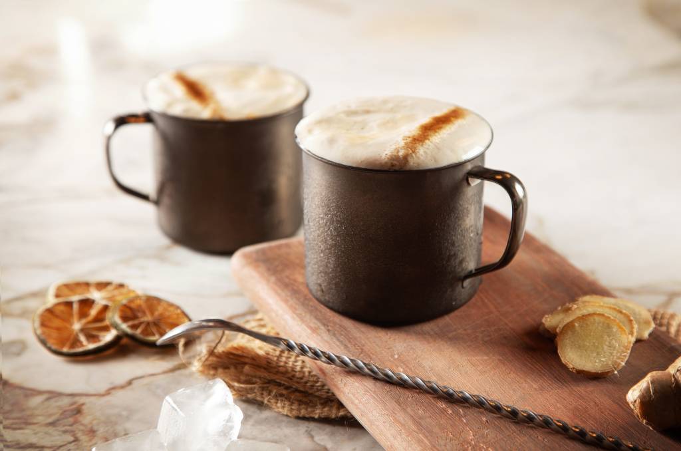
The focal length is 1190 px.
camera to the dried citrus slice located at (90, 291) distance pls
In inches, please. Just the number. 24.1
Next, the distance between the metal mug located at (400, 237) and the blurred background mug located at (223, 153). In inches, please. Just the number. 5.5
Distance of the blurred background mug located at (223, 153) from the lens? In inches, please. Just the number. 24.6
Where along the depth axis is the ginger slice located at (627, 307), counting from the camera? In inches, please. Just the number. 21.8
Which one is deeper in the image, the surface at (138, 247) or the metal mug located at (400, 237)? surface at (138, 247)
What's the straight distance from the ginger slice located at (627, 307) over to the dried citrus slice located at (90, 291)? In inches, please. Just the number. 10.5
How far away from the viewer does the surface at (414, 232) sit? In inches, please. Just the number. 20.8
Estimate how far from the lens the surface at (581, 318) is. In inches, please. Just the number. 20.9
